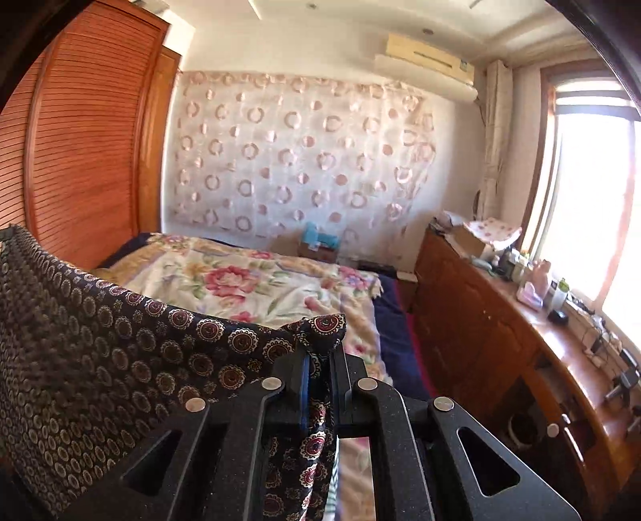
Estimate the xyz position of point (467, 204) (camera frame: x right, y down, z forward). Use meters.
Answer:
(1.292, -0.608, 1.829)

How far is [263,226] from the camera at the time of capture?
79.02 inches

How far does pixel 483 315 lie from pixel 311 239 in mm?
1328

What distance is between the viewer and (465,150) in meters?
1.63

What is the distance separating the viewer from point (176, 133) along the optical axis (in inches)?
64.76

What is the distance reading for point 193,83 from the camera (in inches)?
56.97

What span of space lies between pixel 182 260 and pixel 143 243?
288 millimetres

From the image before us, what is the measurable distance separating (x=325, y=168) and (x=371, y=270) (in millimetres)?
876

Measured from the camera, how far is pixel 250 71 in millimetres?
1433

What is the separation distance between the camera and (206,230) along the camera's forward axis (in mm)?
2038

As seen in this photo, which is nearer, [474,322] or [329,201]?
[474,322]

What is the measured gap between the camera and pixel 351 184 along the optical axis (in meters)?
1.84

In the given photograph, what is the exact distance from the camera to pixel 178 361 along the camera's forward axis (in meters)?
0.12

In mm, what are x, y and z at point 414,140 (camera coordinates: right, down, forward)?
(748, -1044, 1639)

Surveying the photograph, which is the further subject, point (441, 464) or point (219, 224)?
point (219, 224)

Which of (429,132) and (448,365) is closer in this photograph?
(448,365)

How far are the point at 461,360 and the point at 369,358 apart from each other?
745mm
